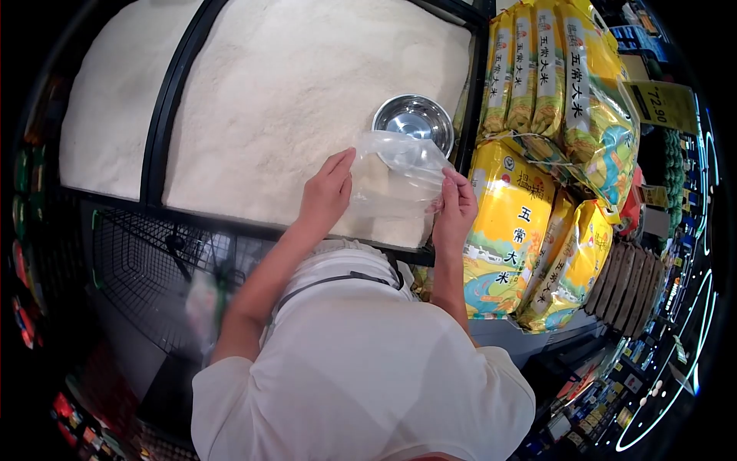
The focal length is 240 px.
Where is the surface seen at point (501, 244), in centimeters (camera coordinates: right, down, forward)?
(33.4, 1.4, 52.0)

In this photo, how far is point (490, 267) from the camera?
1.744 ft

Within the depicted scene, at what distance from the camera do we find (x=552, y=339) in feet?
7.762

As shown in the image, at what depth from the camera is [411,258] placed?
584 millimetres

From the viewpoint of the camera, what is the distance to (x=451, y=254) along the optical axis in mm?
360

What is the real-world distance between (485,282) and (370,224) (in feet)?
1.097

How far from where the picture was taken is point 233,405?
0.475 feet

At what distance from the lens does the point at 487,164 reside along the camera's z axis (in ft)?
1.626

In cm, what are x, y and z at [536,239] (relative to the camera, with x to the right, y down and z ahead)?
(48.0, 0.0, 54.4)

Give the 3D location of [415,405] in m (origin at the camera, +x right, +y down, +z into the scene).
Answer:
(0.042, 0.142, 0.163)

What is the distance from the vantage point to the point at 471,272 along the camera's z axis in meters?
0.527

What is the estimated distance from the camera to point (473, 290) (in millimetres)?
542

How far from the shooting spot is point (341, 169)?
352 millimetres

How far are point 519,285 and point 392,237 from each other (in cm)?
40.6

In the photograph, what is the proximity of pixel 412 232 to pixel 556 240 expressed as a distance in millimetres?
475
